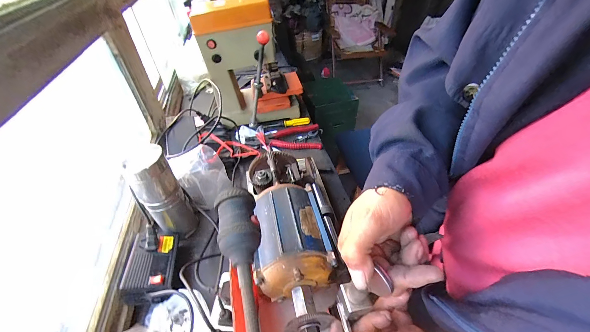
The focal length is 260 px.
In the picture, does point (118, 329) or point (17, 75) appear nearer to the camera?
point (17, 75)

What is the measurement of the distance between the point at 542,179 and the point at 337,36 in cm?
192.7

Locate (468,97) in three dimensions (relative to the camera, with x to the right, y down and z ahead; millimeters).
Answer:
(170, -67, 256)

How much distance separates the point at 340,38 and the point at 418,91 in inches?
70.45

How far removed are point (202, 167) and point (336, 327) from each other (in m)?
0.367

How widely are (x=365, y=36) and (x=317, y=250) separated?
6.523 ft

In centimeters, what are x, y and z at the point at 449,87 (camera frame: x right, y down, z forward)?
(15.5, -7.8, 26.2)

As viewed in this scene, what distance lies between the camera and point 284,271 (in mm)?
278

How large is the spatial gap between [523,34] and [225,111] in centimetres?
64.2

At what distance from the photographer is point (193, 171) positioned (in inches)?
20.04

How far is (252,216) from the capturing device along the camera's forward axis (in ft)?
0.802

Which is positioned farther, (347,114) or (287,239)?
(347,114)

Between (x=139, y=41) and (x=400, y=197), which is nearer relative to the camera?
(x=400, y=197)

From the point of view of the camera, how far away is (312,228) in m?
0.315

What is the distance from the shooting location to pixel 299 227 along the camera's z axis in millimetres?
308

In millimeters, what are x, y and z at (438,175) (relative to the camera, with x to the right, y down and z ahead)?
(137, 9, 251)

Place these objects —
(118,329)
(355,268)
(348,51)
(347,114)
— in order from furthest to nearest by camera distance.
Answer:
(348,51), (347,114), (118,329), (355,268)

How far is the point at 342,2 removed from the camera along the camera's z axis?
5.682 feet

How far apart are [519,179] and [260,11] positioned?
1.760 feet

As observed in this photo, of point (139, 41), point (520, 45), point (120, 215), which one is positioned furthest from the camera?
point (139, 41)

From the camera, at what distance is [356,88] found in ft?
7.316

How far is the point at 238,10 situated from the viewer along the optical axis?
0.531 meters

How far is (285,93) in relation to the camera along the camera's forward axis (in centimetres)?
69.4
